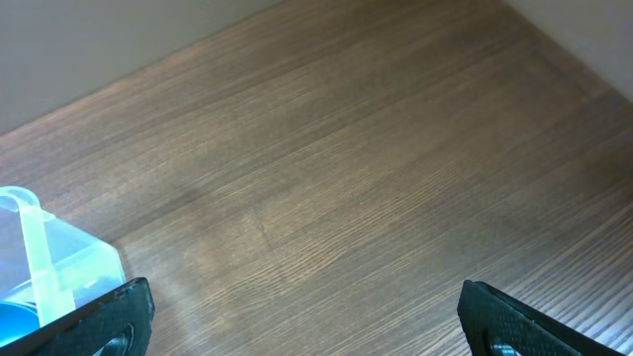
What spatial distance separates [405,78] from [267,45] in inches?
8.18

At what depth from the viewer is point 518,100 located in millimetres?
420

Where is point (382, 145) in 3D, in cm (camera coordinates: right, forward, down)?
(8.6, 40.4, -3.9)

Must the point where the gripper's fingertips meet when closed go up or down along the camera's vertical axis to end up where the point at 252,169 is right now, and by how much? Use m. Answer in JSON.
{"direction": "up", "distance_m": 0.044}

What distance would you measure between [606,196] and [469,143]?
15.9cm

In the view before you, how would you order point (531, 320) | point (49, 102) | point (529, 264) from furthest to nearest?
1. point (49, 102)
2. point (529, 264)
3. point (531, 320)

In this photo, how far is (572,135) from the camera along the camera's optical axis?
0.395m

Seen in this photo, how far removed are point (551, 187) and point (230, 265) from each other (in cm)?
37.9

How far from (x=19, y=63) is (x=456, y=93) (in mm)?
552

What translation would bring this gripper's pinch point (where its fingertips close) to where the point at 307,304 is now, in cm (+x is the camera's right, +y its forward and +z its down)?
(-0.7, 24.1, 9.8)

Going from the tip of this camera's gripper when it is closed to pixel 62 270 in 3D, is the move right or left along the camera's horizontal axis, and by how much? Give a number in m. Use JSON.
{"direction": "left", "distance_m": 0.207}

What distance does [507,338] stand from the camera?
75 millimetres

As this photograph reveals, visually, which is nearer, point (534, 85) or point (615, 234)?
point (615, 234)

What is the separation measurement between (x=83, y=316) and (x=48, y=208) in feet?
1.411

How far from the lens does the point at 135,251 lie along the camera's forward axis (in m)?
0.367

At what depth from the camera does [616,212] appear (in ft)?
1.168

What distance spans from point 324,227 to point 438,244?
12.7cm

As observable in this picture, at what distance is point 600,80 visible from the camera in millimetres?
425

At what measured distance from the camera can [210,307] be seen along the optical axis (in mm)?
339

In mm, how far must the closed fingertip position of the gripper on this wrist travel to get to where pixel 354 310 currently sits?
261

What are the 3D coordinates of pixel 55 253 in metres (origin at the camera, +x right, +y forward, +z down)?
(-0.211, 0.260, 0.063)

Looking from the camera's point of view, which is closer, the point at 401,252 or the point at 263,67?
the point at 401,252

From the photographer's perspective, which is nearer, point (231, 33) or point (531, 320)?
point (531, 320)

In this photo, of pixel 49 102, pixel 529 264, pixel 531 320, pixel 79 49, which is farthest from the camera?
pixel 49 102

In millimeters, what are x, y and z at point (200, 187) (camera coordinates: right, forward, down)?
(-139, 394, 13)

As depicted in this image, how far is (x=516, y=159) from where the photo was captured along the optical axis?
387 millimetres

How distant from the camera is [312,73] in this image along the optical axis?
45.4 cm
